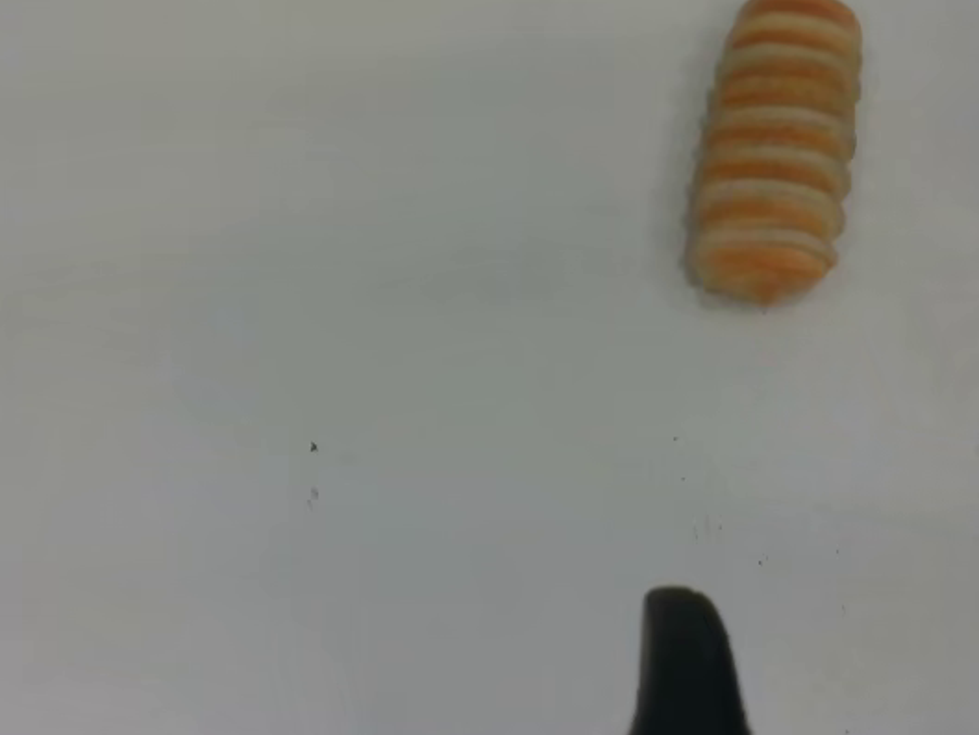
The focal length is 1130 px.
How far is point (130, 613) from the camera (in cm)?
46.3
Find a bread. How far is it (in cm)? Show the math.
Pixel: (778, 141)
Edges: (706, 132), (850, 158)
Size in the image = sqrt((850 - 706)^2 + (158 - 132)^2) = 146 px
Actual size ≈ 6.2 cm
Distance = focal length * actual size / size in the image = 1130 * 6.2 / 146 = 48.0 cm
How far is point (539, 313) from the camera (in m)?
0.50
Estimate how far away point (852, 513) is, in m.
0.47
